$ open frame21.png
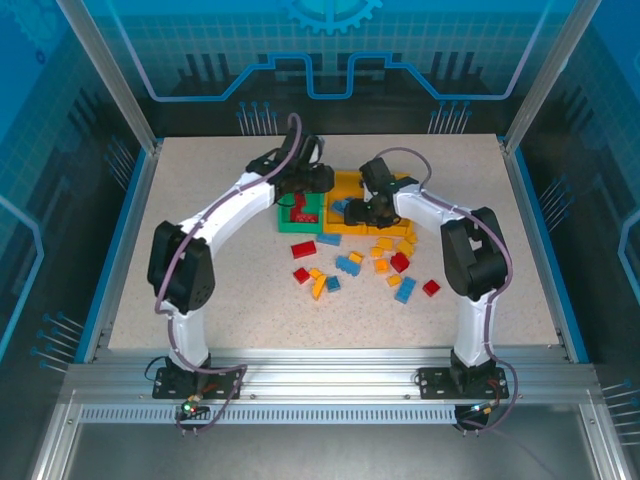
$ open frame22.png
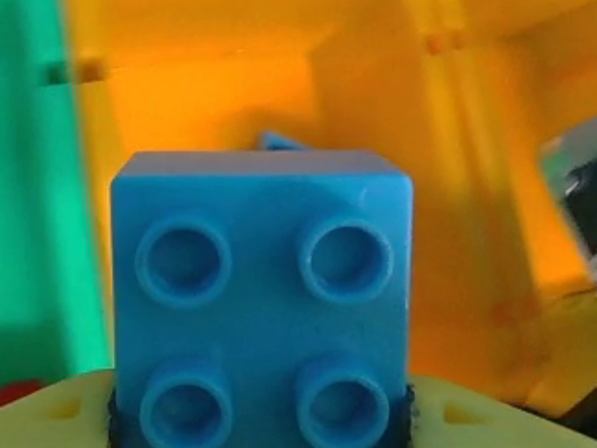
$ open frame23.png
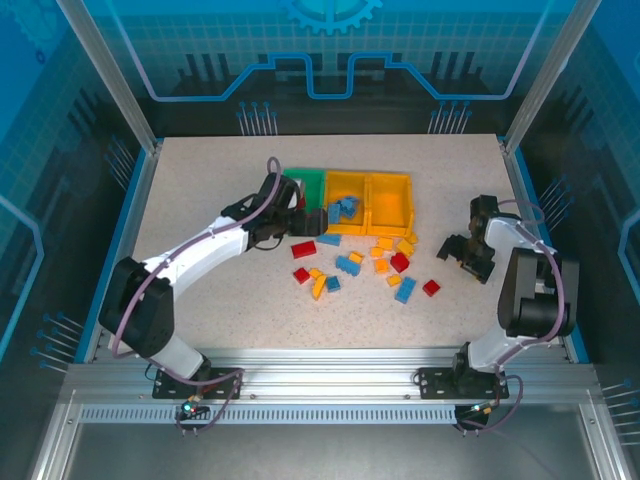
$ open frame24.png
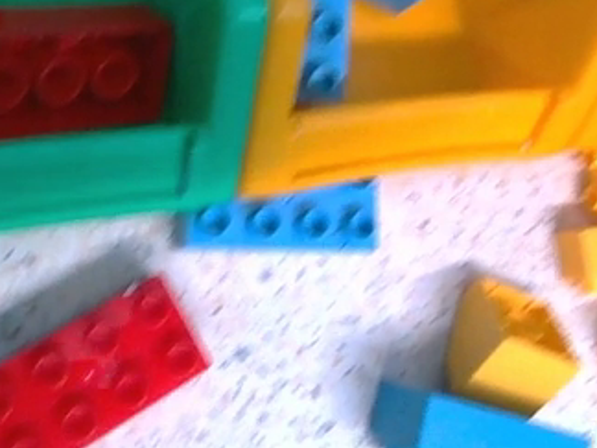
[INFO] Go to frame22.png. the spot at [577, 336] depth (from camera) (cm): 23.8
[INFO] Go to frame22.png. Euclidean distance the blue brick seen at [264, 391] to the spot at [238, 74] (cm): 22.1
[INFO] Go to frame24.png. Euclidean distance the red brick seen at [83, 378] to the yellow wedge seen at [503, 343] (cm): 13.2
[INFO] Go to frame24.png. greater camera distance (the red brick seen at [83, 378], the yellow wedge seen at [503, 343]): yellow wedge
